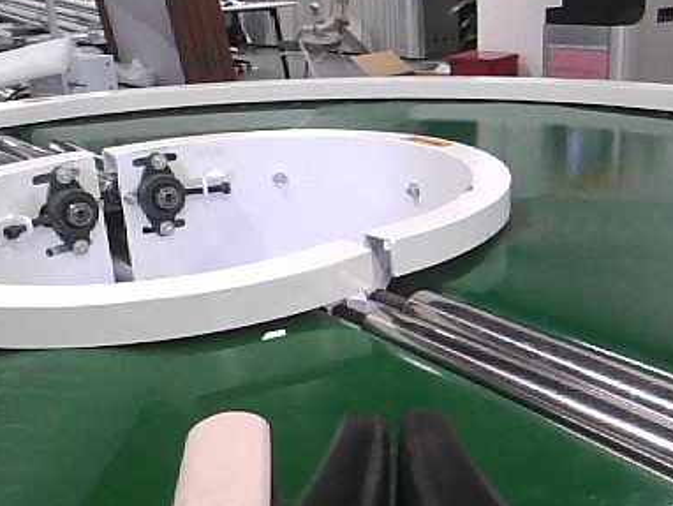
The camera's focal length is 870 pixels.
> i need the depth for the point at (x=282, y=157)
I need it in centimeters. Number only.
116.1
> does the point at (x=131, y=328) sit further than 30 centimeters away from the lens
Yes
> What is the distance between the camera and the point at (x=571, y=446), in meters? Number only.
0.464
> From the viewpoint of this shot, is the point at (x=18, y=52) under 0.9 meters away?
No
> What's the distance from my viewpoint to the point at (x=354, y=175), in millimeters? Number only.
1127
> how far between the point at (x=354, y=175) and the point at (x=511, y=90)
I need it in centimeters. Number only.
57.4
